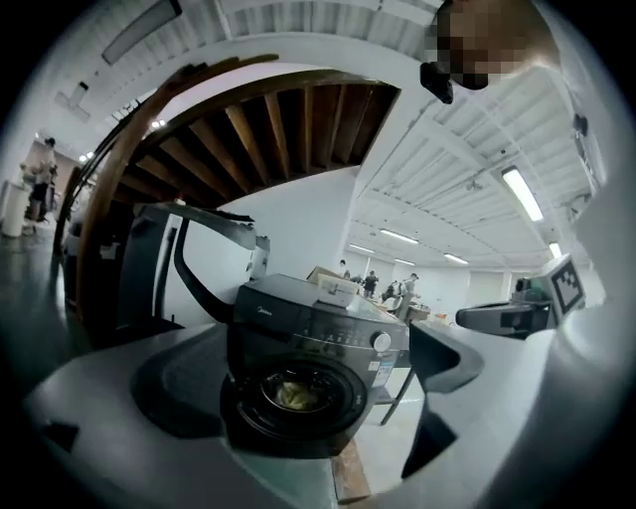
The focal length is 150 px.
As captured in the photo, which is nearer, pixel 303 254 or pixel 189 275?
pixel 189 275

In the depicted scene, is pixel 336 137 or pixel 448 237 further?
pixel 448 237

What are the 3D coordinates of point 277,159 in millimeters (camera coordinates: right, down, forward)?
(-452, -993, 1403)

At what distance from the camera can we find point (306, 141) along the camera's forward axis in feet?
4.115

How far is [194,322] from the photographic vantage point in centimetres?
50.4

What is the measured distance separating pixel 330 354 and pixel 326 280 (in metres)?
0.245

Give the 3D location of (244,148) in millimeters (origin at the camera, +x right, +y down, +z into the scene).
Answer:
(-661, -919, 1076)

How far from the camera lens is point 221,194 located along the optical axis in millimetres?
1544

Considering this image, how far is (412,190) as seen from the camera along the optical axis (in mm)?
2221

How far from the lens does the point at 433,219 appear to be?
8.993 feet

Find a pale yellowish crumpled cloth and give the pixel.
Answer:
[294, 395]

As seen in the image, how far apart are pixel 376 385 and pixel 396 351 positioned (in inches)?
5.66

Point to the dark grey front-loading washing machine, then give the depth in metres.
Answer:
[299, 339], 0.414 metres

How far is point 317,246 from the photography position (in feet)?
6.104

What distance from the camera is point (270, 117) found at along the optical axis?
86.6cm

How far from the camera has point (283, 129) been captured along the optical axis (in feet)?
3.672

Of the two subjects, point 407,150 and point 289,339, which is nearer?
point 289,339

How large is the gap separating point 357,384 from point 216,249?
2.494 ft

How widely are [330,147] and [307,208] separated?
768 millimetres
